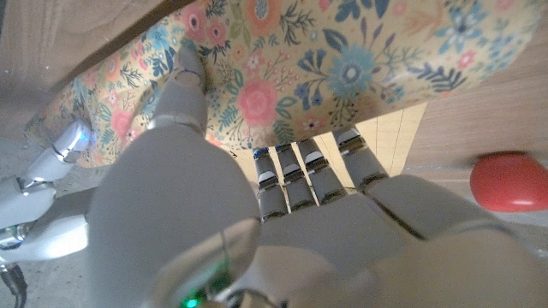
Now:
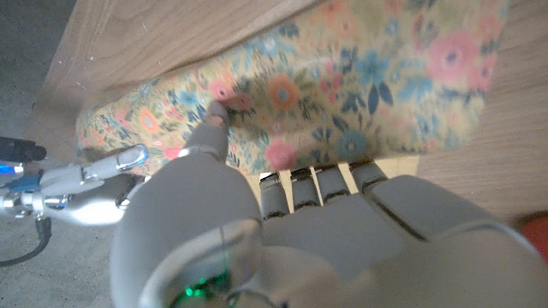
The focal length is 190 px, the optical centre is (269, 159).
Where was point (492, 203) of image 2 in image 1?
[443, 160]
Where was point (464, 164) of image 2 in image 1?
[426, 141]
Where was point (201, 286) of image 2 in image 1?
on the gripper
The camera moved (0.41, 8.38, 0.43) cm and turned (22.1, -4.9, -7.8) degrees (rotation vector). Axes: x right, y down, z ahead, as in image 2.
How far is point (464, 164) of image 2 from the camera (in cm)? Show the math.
In image 1: (426, 141)
Lens distortion: small
With the camera's turn undone = (426, 141) rotated by (-22.1, 4.9, 7.8) degrees = (463, 244)
Shift in y = 244 - 164 = 80 px
Pixels from centre = 244 - 159 = 85 px
Depth = (focal length * move down - pixels from centre * move ahead) / shift = (190 * 8.38 - 85 * 0.43) / 80 = (1592.2 - 36.55) / 80 = 1555.65 / 80 = 19.4 cm
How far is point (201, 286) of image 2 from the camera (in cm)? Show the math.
In image 1: it moves with the camera, so can't triangulate
Estimated depth ≈ 4.8 cm
